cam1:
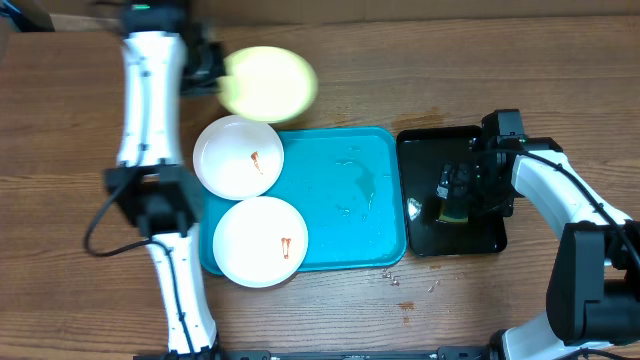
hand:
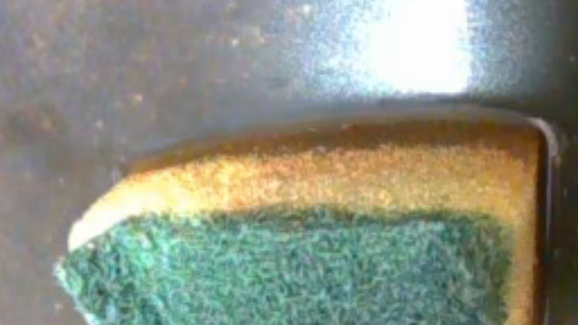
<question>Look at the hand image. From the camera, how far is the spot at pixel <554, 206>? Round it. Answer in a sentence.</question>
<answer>In camera coordinates, the spot at pixel <554, 206> has a depth of 9 cm.</answer>
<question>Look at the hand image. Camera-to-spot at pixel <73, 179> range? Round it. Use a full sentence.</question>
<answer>The distance from the camera to the spot at pixel <73, 179> comes out to 11 cm.</answer>
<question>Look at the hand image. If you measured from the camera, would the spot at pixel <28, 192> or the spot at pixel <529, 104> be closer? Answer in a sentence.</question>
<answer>Comparing how far the spot at pixel <28, 192> and the spot at pixel <529, 104> are from the camera, the nearer is the spot at pixel <529, 104>.</answer>
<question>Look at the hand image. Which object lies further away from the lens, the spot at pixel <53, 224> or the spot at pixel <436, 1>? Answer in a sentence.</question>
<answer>Between the spot at pixel <436, 1> and the spot at pixel <53, 224>, the one that lies farther from the camera is the spot at pixel <53, 224>.</answer>
